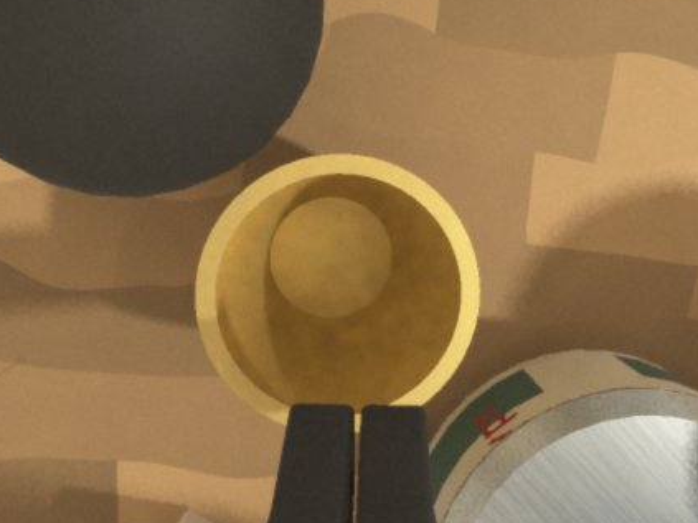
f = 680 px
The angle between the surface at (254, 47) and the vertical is 40°.
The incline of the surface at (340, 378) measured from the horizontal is 83°.
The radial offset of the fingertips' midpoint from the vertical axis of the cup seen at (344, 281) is 1.7 cm.
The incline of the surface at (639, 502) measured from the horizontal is 0°.
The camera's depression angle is 79°.
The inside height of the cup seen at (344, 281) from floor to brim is 4.0 cm.
